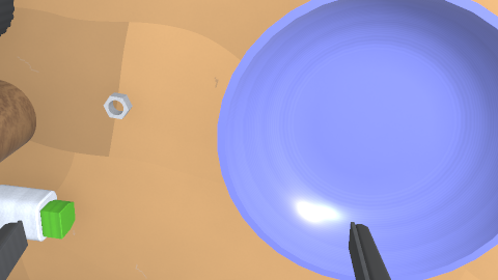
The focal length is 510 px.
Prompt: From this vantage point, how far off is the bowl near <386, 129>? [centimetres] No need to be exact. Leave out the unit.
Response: 20

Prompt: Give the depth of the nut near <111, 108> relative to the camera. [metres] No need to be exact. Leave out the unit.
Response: 0.22

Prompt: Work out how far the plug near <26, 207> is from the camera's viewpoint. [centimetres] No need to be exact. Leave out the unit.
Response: 23

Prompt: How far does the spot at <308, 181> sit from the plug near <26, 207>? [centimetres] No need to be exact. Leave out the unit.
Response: 12

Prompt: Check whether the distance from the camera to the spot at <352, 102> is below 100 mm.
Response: no

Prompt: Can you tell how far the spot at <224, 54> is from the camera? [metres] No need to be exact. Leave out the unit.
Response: 0.20

